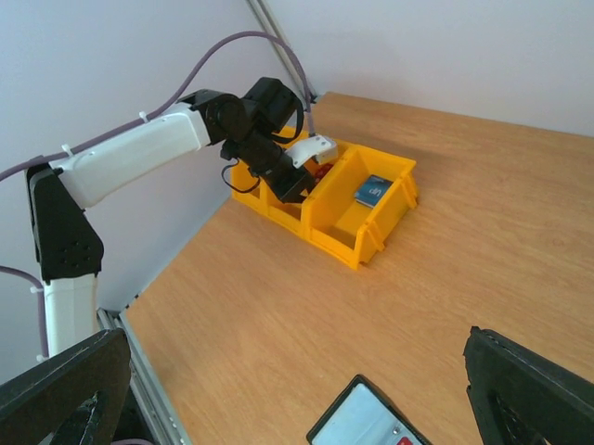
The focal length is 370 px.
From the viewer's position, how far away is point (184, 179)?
83.7 centimetres

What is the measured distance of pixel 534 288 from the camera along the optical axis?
0.44m

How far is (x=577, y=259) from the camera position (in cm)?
43.2

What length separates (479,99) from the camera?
1.962ft

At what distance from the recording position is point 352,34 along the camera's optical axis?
68.4 centimetres

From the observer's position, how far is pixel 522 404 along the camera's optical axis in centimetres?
7.2

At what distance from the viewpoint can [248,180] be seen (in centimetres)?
78.1

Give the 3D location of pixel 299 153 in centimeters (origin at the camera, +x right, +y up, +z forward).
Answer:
(0.8, 10.6, 58.3)

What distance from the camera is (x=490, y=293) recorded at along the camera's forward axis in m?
0.46

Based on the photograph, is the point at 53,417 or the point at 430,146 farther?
the point at 430,146

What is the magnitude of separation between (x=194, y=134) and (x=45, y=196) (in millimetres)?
182

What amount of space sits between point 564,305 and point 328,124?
1.865ft

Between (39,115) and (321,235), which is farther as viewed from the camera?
(39,115)

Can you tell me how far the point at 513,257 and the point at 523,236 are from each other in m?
0.03

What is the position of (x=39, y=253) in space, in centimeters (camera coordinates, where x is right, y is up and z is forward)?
(-29.3, -3.9, 41.6)

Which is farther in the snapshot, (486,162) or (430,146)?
(430,146)

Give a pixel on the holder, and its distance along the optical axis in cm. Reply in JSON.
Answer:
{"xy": [371, 422], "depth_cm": 43.2}

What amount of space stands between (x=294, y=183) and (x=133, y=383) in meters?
0.46
